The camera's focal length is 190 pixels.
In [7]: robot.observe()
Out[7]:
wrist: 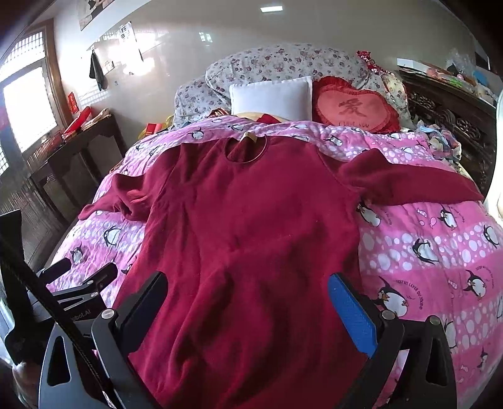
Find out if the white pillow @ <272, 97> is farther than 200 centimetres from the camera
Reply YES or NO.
NO
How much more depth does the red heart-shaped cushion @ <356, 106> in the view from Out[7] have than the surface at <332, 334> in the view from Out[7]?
48.4 centimetres
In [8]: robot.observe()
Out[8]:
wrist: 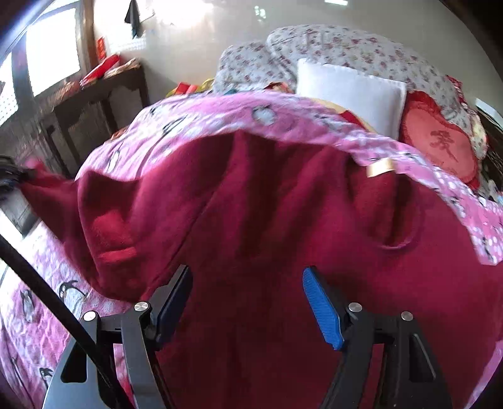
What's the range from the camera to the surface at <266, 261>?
13.4 centimetres
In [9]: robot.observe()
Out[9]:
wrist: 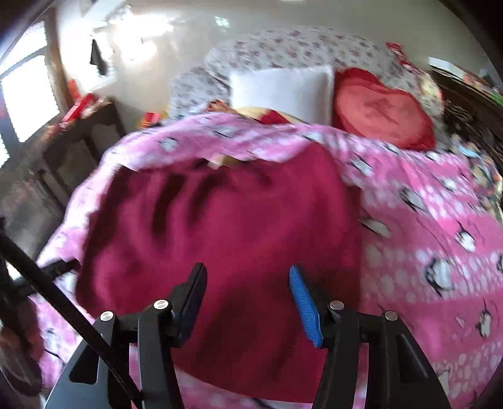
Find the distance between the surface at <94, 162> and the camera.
184.4 centimetres
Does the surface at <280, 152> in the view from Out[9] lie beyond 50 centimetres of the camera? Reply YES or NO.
NO
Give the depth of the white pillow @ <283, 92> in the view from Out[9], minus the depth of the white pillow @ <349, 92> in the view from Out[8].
10.5 centimetres
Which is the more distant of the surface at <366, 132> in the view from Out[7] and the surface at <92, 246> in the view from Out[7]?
the surface at <366, 132> in the view from Out[7]
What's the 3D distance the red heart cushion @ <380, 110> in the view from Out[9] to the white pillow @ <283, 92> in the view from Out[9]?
34.7 centimetres
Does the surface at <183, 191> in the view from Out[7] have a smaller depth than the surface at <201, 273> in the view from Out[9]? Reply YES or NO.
NO
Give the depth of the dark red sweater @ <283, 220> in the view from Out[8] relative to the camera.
14.6 centimetres
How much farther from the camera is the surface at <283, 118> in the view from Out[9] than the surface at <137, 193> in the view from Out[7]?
17.2 centimetres
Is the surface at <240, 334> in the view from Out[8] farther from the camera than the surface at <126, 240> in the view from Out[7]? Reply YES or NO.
NO
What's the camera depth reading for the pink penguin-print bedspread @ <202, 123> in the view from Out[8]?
22.9 centimetres
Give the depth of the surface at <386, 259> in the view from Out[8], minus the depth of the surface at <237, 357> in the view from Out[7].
-4.1 centimetres
